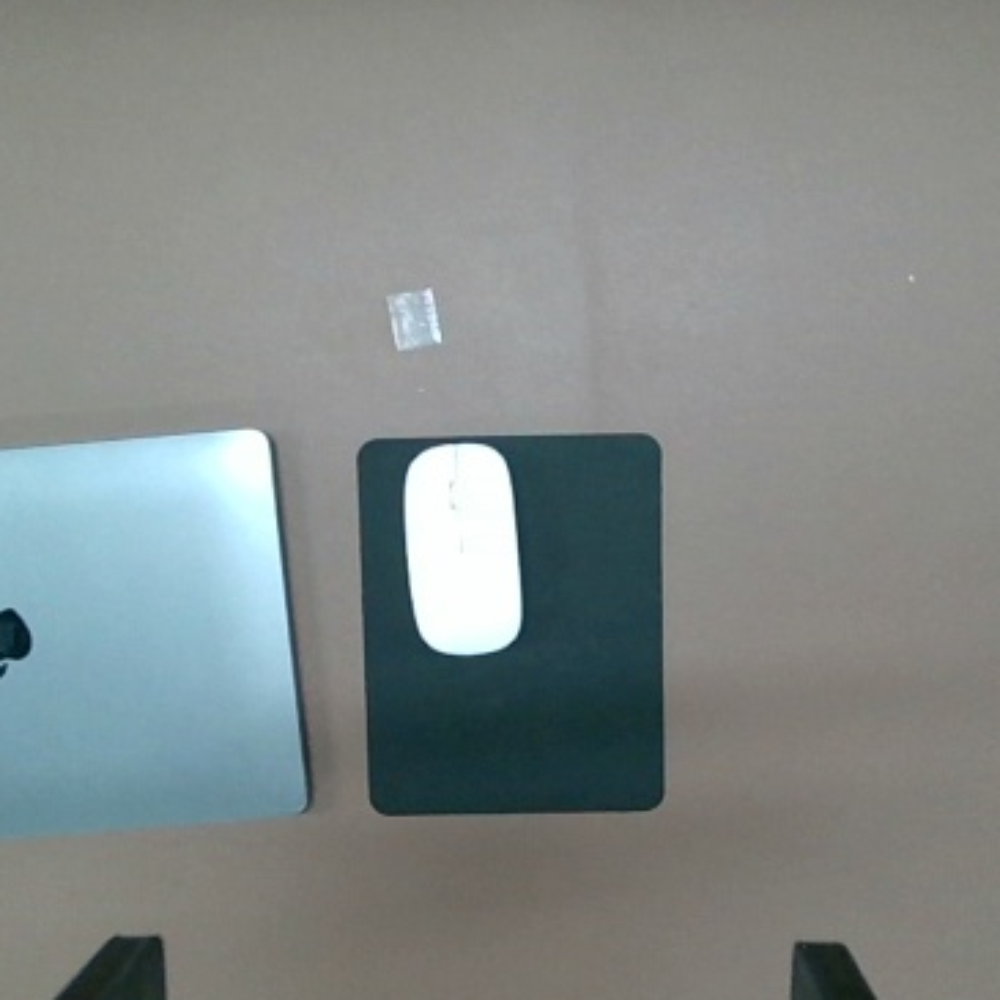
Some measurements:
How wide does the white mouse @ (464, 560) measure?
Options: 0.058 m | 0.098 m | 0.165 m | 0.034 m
0.058 m
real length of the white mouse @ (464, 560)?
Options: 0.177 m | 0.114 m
0.114 m
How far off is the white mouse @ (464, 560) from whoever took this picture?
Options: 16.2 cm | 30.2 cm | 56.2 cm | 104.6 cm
56.2 cm
